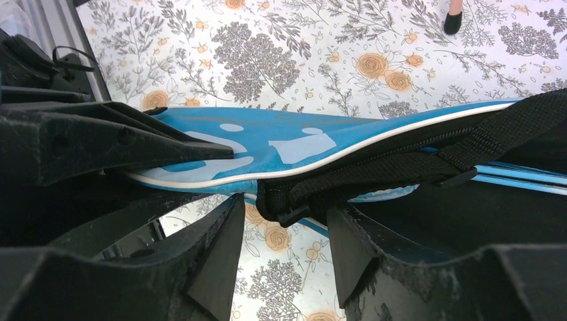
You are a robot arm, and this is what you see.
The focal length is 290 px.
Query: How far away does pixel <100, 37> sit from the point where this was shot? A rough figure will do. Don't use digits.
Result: Forty-six centimetres.
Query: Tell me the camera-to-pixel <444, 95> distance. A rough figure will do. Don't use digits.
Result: Thirty-six centimetres.
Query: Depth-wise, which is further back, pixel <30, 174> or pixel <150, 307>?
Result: Pixel <30, 174>.
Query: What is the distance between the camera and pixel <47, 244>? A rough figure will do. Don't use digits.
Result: Ten centimetres.
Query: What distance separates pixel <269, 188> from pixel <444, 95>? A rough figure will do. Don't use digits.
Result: Thirty-two centimetres.
